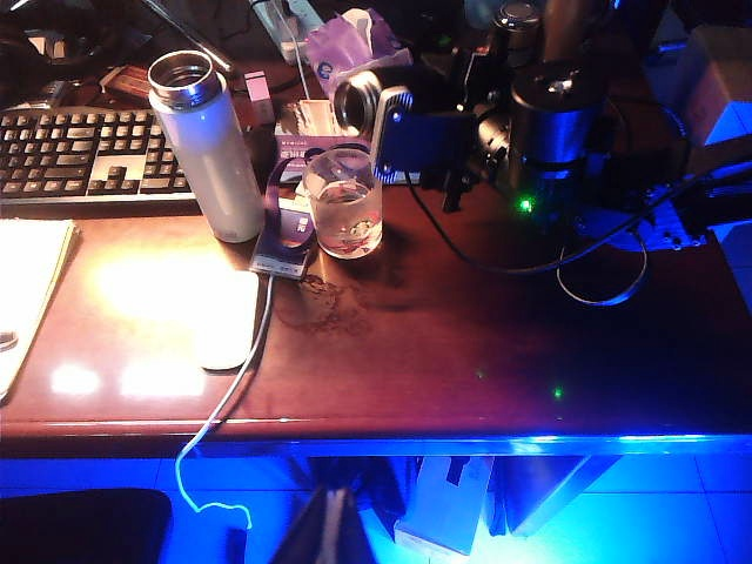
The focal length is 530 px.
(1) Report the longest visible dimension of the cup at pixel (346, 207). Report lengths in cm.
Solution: around 11.6cm
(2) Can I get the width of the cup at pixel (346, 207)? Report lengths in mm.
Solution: around 71mm
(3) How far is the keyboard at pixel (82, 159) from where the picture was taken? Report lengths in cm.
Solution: around 63.8cm
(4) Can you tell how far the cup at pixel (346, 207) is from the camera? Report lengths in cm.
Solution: around 51.1cm
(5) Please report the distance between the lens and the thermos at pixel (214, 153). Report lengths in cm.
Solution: around 49.1cm
